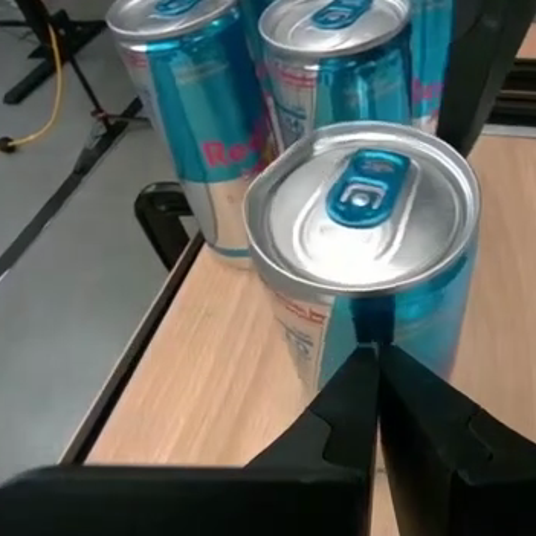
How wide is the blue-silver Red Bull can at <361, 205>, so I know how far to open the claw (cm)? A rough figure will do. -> 5 cm
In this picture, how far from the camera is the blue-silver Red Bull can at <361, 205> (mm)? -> 107 mm
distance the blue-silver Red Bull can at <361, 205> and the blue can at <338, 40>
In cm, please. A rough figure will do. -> 8 cm
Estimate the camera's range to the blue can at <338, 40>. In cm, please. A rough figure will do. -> 16 cm
